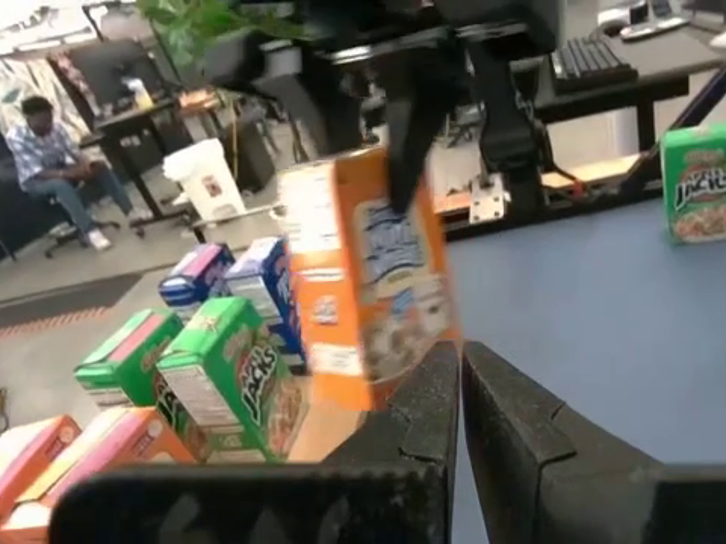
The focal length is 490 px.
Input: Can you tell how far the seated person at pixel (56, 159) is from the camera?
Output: Depth: 148.8 in.
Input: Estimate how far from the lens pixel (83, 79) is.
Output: It's about 146.5 in away.
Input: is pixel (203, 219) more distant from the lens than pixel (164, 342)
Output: yes
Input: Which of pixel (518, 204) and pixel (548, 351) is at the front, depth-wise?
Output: pixel (548, 351)
